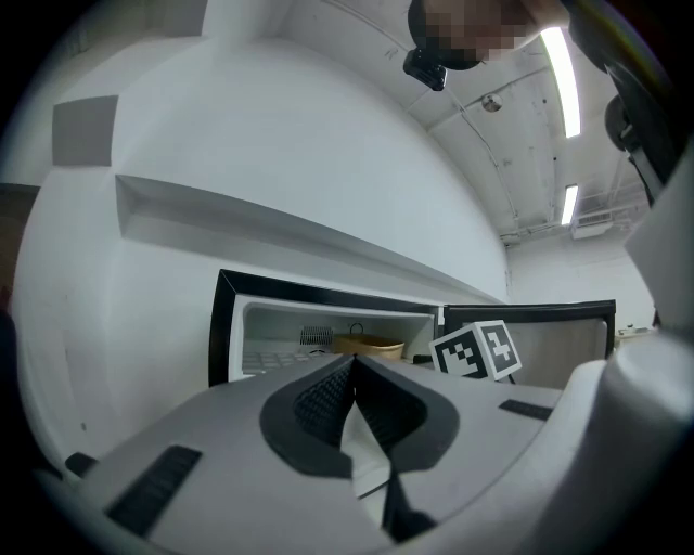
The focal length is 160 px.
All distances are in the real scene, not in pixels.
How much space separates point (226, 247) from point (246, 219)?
0.124 meters

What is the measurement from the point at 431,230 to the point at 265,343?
1.034m

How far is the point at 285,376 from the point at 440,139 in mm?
2378

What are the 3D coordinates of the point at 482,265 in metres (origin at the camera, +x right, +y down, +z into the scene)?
(1.554, -0.128, 1.605)

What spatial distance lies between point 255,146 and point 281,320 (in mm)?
565

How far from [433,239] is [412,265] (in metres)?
0.254

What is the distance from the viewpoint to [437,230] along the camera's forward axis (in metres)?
1.004

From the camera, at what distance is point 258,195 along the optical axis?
425 mm

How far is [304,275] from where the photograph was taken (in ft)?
2.137

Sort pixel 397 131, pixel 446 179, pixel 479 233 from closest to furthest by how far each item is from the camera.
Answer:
pixel 397 131 → pixel 446 179 → pixel 479 233

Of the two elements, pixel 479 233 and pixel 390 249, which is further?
pixel 479 233

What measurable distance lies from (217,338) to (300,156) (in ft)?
2.072

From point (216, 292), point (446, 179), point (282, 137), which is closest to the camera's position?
point (216, 292)

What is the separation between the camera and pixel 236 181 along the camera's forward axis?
39.0cm

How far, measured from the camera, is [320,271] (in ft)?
2.275

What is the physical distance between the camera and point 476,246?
155.0 cm

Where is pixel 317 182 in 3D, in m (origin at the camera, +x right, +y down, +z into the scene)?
(-0.115, -0.339, 0.540)

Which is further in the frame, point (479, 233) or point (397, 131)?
point (479, 233)

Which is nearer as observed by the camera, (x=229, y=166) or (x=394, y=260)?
(x=229, y=166)

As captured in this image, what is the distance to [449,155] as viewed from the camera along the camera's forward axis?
1.589 metres

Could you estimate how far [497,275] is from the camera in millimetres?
2155

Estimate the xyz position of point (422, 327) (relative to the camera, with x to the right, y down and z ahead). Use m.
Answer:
(0.170, 0.121, 0.352)

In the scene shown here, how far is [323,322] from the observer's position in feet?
1.353
